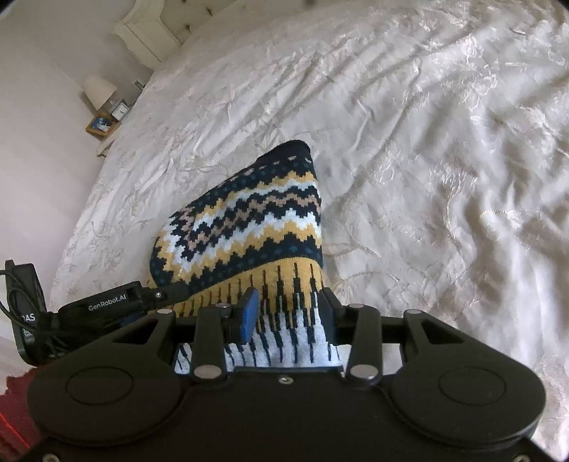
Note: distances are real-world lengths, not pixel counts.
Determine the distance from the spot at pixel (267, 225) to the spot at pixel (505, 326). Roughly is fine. about 22 centimetres
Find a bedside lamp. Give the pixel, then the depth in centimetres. (99, 91), 125 centimetres
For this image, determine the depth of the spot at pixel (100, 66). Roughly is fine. about 122 centimetres
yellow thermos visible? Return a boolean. false
